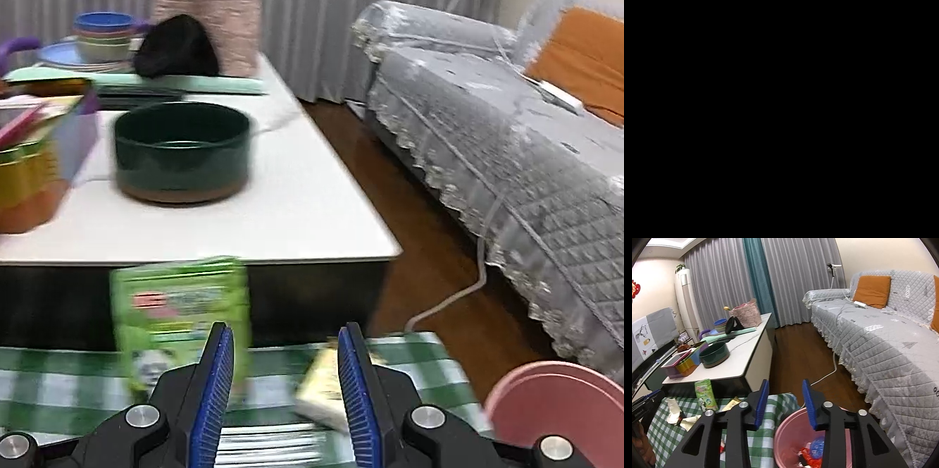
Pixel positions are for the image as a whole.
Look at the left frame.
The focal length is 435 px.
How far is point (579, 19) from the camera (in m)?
1.211
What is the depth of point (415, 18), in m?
1.530
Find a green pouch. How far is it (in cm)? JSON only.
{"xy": [182, 323], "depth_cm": 30.9}
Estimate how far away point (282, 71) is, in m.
2.110
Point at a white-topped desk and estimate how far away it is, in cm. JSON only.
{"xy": [308, 203], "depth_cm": 41.2}
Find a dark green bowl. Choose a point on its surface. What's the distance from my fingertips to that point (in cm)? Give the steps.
Where the fingertips would meet: at (287, 339), depth ≈ 13.1 cm
Dark green bowl: at (182, 158), depth ≈ 35.9 cm
Forward = object depth − fingertip depth = 35.9 − 13.1 = 22.8 cm
Right of the fingertips ≈ -9.0 cm
Down from the fingertips ≈ -9.3 cm
Distance = √(forward² + right² + down²) = √(22.8² + (-9.0)² + (-9.3)²) = 26.2 cm
